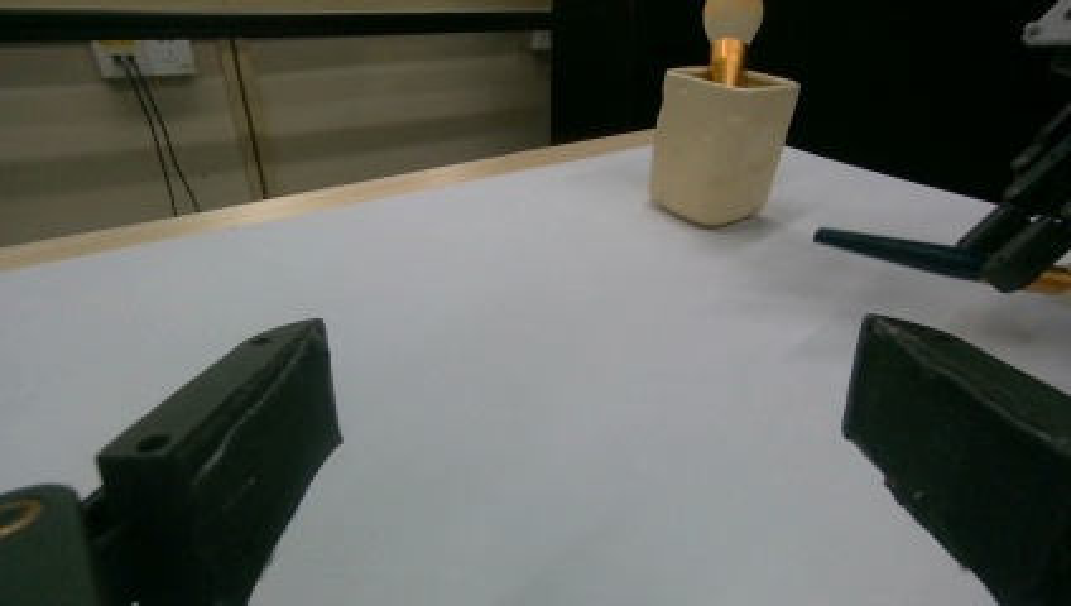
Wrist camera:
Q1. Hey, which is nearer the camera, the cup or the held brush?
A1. The held brush.

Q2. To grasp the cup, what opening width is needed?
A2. 98 mm.

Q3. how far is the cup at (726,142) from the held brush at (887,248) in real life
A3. 137 mm.

